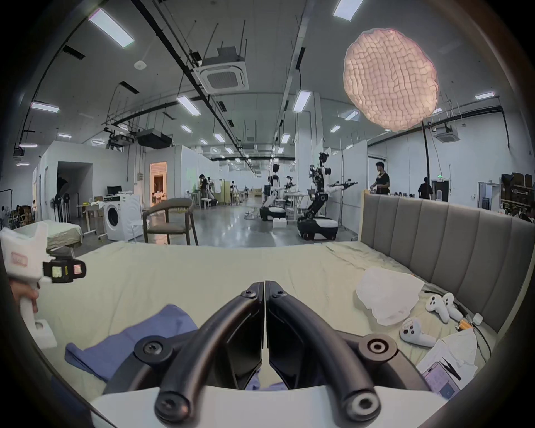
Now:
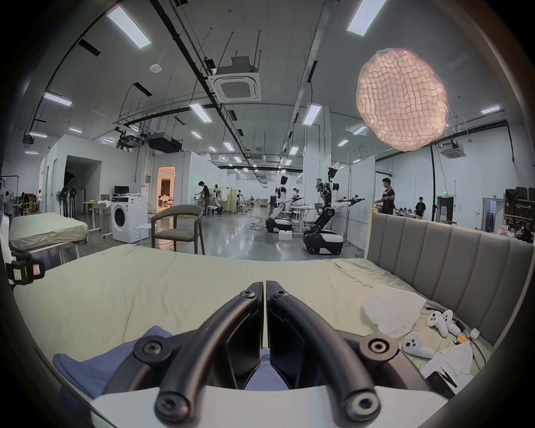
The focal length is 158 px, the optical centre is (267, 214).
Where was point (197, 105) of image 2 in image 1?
[185, 98]
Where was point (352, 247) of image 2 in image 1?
[347, 232]
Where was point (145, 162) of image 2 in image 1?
[136, 160]
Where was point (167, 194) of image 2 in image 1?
[161, 190]
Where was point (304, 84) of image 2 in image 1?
[293, 71]
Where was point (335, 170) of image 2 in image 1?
[327, 155]
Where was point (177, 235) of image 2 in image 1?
[169, 229]
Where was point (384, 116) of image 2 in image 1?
[372, 96]
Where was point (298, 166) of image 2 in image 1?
[290, 154]
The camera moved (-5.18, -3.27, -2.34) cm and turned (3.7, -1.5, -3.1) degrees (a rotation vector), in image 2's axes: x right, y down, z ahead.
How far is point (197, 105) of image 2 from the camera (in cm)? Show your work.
In image 1: (185, 98)
Lens distortion: too large to triangulate
Depth by eye ≈ 341.9 cm
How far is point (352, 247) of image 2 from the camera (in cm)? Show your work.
In image 1: (347, 232)
Lens distortion: too large to triangulate
Depth by eye ≈ 295.5 cm
